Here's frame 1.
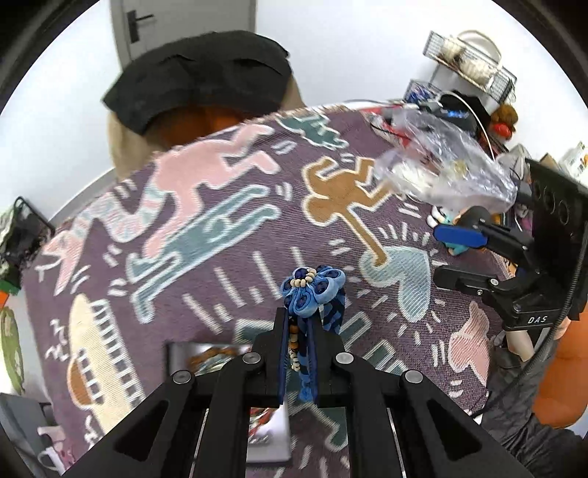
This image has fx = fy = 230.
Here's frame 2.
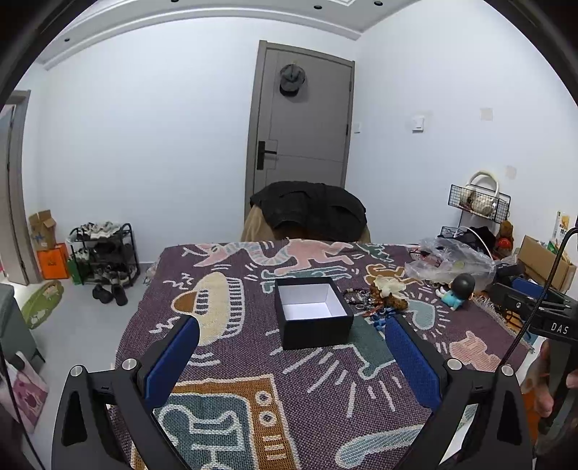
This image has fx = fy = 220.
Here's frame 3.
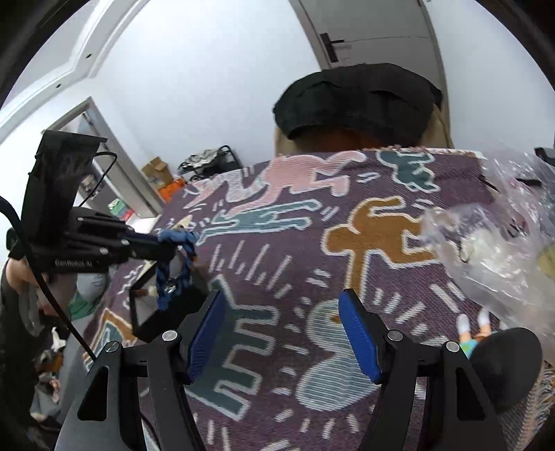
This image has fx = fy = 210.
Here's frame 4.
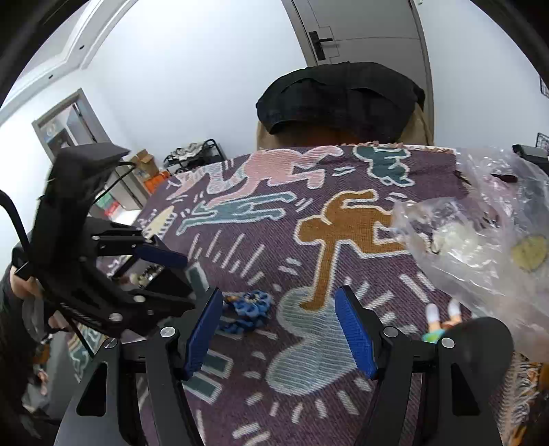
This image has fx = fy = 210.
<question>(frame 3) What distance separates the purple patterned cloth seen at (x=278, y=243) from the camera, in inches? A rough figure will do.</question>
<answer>12</answer>
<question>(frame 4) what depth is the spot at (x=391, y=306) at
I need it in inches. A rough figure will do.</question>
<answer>7</answer>
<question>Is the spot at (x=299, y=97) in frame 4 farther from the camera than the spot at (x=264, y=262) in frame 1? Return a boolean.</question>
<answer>true</answer>
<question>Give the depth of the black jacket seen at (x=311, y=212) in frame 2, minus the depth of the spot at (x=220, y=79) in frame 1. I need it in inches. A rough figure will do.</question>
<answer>19</answer>
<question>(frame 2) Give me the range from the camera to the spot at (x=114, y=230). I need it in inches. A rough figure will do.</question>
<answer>54</answer>
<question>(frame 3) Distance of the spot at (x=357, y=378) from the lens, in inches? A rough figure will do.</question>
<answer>6</answer>
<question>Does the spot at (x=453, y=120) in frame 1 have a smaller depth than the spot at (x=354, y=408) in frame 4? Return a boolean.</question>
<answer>false</answer>
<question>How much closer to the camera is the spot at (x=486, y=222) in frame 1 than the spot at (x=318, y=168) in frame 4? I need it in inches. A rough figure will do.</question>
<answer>7</answer>
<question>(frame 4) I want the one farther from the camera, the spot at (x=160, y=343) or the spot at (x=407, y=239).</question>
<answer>spot at (x=407, y=239)</answer>
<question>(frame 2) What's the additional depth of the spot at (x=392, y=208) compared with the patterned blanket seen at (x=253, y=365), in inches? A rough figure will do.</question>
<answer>42</answer>
